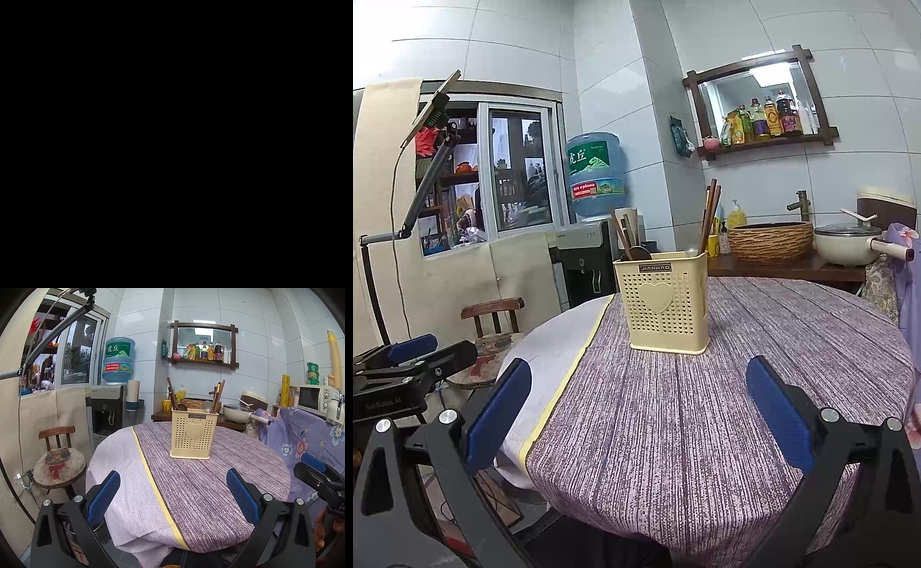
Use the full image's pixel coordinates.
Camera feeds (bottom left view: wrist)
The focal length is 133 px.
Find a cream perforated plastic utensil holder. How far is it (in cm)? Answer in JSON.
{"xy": [191, 434], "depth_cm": 39.6}
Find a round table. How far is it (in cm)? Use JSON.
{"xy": [215, 481], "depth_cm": 31.1}
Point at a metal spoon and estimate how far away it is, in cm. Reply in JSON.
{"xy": [207, 406], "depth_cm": 42.1}
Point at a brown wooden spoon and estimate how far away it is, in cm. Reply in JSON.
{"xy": [181, 406], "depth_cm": 40.6}
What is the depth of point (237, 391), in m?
1.28
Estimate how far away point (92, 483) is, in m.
0.28
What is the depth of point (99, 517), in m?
0.06
